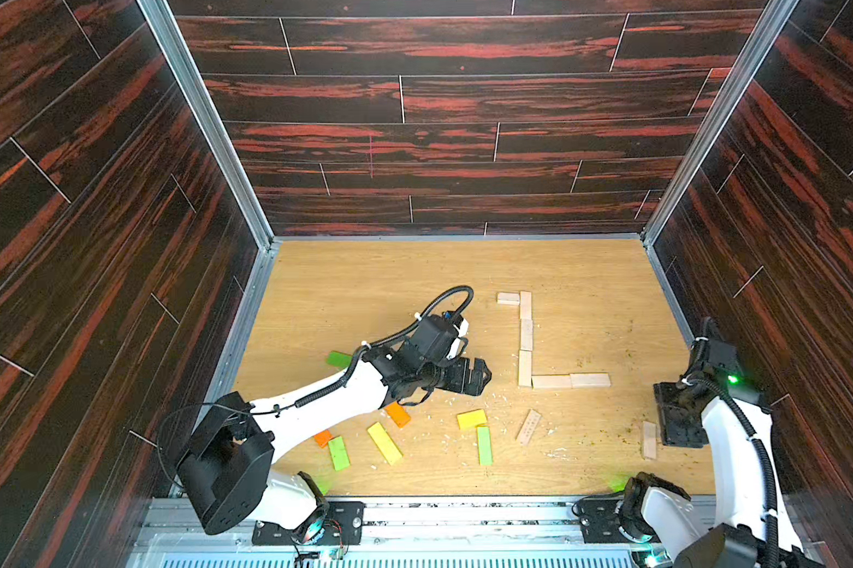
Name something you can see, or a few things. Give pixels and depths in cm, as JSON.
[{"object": "natural wood block neck", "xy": [526, 329], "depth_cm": 100.6}, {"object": "natural wood block body", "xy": [525, 356], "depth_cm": 96.0}, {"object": "natural wood block diagonal", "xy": [549, 381], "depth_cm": 91.5}, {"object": "short yellow block", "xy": [473, 419], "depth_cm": 86.6}, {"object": "natural wood block printed", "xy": [529, 426], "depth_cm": 85.2}, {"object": "yellow block", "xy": [380, 436], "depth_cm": 84.4}]
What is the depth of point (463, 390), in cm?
70.6
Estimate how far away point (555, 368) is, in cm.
95.4
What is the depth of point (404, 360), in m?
0.647
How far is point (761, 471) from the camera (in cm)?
44.9
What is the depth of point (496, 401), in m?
0.903
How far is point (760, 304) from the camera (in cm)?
82.1
